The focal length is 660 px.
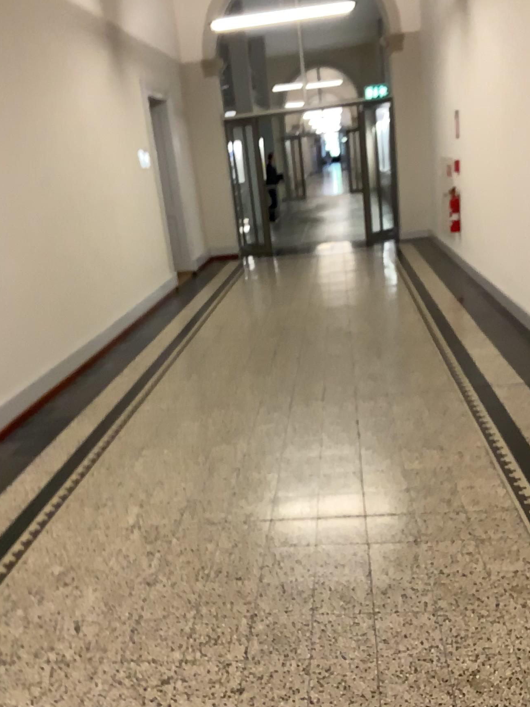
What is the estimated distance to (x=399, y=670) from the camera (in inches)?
75.7

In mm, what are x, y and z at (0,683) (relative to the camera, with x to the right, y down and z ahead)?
(-825, 1027, 2072)

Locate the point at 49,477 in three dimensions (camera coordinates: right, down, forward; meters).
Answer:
(-1.12, 0.64, 3.44)

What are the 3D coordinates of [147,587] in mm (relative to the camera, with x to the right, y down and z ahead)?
(-432, 862, 2446)

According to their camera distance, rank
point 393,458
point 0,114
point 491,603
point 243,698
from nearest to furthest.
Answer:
point 243,698, point 491,603, point 393,458, point 0,114

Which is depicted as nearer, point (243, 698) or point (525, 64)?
point (243, 698)

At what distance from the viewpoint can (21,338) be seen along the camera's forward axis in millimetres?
4439

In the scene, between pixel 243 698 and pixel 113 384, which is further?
pixel 113 384

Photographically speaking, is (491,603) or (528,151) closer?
(491,603)

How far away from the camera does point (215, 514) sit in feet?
9.53

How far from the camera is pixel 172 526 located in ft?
9.34

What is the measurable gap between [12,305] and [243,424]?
1.79m

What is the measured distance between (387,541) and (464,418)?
1264 millimetres

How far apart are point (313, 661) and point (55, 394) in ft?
10.8

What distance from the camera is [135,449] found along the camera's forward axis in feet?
12.0

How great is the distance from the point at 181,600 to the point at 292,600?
1.30 feet

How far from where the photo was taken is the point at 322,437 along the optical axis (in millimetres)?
3546

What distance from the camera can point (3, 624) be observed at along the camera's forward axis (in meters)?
2.35

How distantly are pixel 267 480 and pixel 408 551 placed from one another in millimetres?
864

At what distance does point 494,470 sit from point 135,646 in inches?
67.8

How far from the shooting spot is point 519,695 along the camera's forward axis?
1.80 metres

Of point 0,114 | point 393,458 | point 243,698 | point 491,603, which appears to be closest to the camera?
point 243,698

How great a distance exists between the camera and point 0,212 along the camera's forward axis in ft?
14.2
